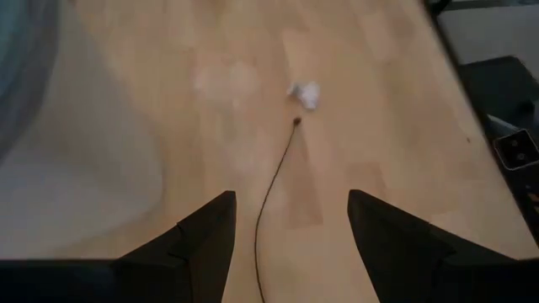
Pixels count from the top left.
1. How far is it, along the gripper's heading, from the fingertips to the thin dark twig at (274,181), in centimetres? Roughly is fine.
19 centimetres
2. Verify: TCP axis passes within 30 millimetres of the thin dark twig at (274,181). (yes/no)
no
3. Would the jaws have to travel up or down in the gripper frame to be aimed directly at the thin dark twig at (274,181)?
down
